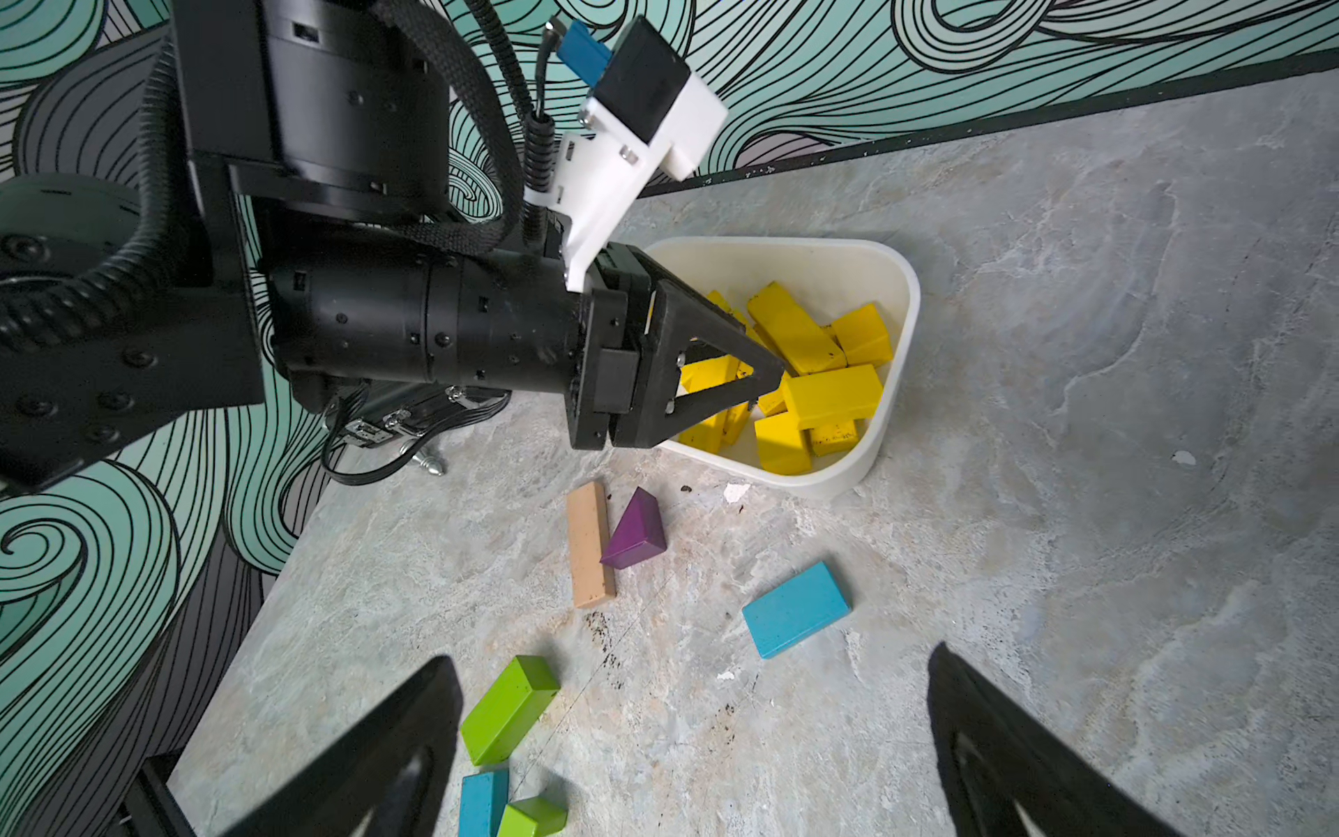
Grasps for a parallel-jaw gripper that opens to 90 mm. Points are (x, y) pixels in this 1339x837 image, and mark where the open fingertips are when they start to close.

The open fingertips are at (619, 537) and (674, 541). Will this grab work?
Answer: Yes

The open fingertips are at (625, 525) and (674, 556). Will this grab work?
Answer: Yes

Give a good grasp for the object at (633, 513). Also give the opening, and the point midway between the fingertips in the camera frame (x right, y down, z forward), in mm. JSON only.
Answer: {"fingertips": [[610, 577], [663, 492]], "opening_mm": 71, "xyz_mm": [-33, 86, 359]}

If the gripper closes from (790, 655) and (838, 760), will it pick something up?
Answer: No

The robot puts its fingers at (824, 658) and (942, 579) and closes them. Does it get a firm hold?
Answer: No

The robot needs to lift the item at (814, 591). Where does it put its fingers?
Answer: [[778, 571], [819, 658]]

